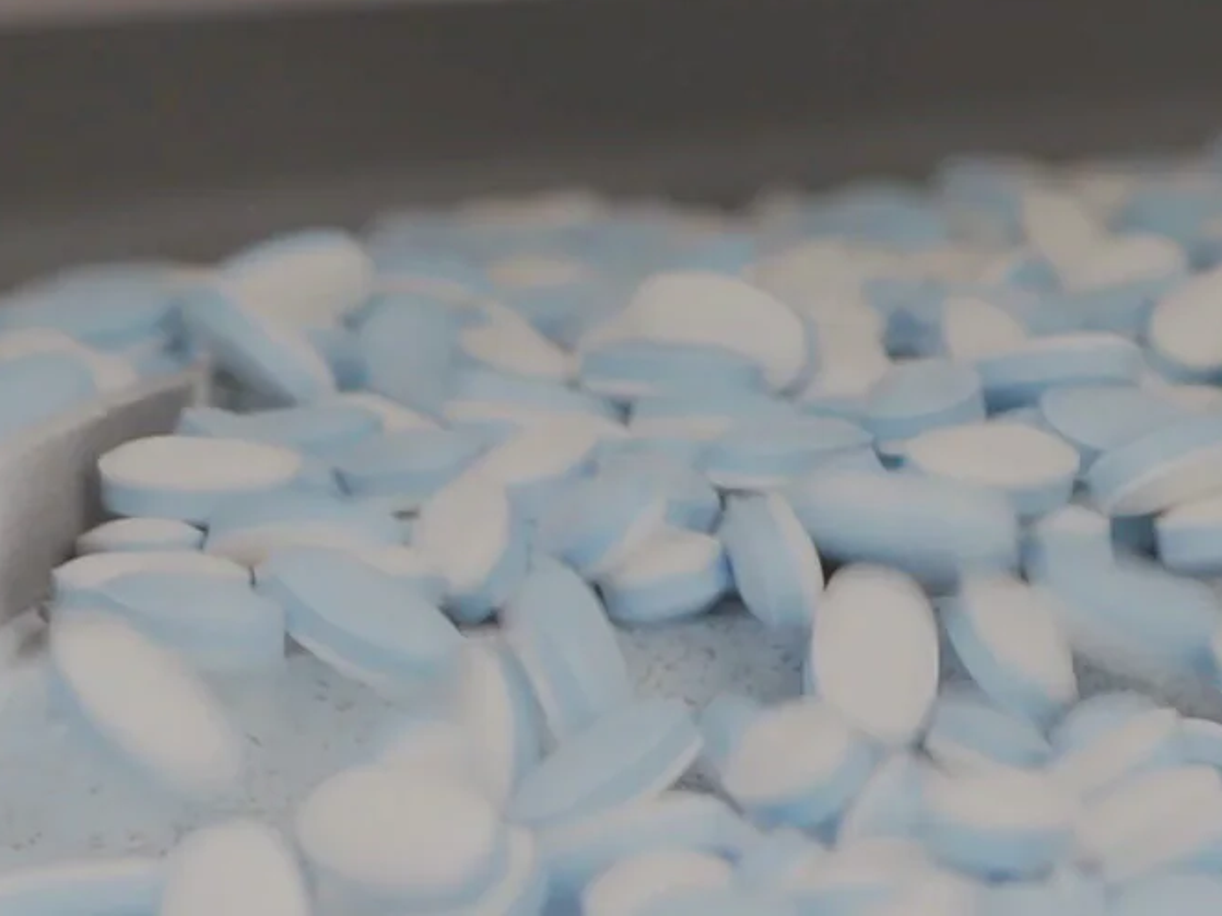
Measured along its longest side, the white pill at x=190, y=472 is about 1.6 cm.
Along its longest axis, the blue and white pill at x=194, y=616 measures 1.6 cm.
